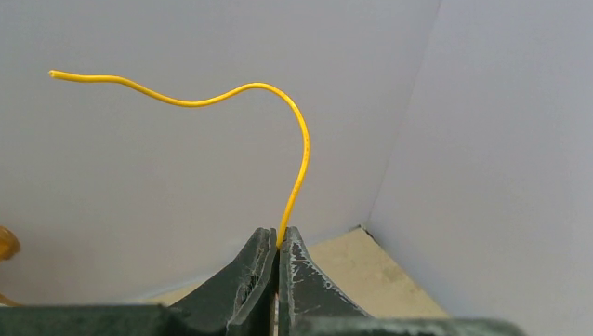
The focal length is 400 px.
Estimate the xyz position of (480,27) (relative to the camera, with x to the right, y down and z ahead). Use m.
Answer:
(0.321, -0.244, 0.688)

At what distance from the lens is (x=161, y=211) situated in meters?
0.650

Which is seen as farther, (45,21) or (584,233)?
(584,233)

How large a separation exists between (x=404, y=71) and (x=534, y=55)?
233mm

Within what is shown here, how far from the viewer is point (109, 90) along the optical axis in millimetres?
501

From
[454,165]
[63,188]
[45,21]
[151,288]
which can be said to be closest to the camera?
[45,21]

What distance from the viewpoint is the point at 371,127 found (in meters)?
0.824

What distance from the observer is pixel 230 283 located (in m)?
0.089

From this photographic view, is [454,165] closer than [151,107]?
No

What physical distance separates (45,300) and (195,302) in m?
0.684

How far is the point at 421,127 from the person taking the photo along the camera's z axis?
83.6cm

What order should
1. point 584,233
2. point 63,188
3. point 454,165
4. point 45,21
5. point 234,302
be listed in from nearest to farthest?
point 234,302 < point 45,21 < point 63,188 < point 584,233 < point 454,165

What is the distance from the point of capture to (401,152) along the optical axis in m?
0.896

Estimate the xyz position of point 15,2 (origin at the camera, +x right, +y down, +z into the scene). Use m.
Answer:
(-0.284, -0.167, 0.402)

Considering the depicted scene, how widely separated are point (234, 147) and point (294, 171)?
0.153 metres

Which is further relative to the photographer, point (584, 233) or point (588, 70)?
point (584, 233)

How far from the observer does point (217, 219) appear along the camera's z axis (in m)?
0.727

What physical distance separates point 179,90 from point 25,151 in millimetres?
202

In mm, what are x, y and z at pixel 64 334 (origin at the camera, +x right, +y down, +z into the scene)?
(-18, 13, 32)

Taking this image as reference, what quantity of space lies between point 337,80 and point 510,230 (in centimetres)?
40.6

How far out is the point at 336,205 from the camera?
2.971ft

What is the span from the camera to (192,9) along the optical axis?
1.648ft
